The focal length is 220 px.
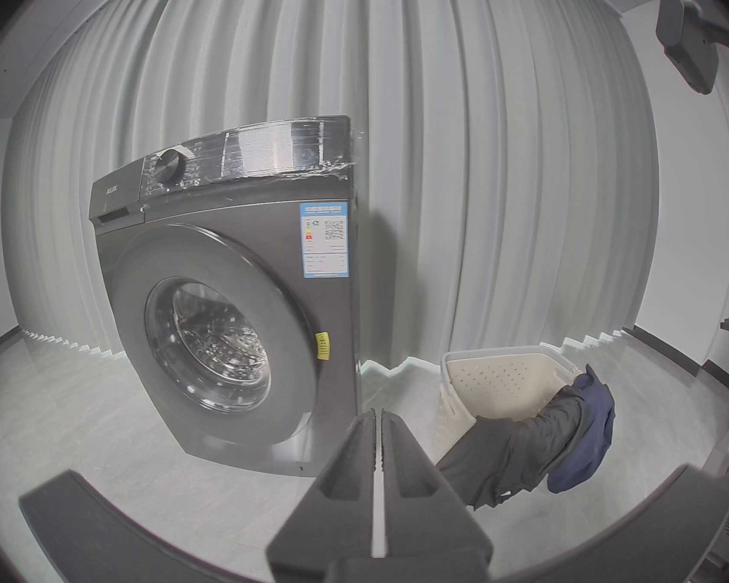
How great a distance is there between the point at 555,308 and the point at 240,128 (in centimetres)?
154.0

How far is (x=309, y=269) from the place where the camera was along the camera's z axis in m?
0.336

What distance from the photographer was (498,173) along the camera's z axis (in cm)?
75.9

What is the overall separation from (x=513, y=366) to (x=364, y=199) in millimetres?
781

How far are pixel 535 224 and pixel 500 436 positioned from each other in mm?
951

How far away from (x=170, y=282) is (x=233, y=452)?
498 mm

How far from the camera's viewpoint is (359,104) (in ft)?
2.304

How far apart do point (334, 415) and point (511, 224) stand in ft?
3.395

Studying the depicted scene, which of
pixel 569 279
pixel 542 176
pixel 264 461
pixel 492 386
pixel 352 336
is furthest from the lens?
pixel 569 279

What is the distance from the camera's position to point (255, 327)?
334 mm

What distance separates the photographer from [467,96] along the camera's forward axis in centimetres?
67.4

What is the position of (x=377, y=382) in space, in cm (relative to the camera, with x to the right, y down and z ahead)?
(5.5, 41.4, 97.0)

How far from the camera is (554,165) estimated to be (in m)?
0.773

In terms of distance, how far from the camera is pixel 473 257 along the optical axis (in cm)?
92.3

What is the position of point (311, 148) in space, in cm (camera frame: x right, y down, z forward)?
(-7.4, -19.8, 27.6)

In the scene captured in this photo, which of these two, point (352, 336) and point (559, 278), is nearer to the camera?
point (352, 336)

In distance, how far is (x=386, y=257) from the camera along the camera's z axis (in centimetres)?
88.5

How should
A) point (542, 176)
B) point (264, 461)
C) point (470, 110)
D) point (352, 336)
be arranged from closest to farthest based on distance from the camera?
1. point (352, 336)
2. point (264, 461)
3. point (470, 110)
4. point (542, 176)

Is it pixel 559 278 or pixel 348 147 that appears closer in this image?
pixel 348 147

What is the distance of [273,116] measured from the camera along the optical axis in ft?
2.327

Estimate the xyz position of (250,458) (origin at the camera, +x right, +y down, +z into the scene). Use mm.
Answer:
(-325, 468, 501)

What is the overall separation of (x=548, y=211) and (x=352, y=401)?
1.181m
